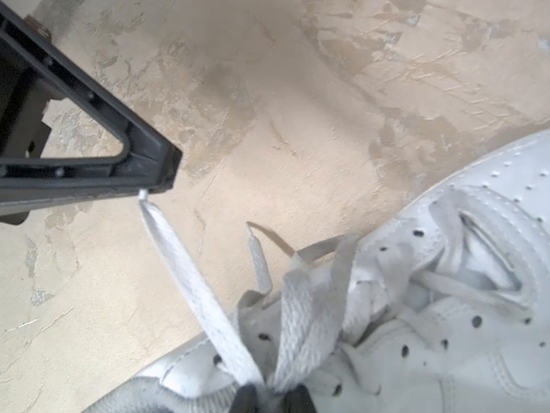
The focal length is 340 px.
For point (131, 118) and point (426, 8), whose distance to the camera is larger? The more distant is point (426, 8).
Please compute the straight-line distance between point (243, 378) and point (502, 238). That's roughly 93 mm.
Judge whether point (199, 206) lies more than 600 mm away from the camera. No.
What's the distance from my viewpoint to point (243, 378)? About 91 mm.
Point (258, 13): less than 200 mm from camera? No.
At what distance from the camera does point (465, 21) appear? It's 219 mm away.
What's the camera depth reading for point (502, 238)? 115 mm or so.
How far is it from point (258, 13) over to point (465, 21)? About 157 mm.
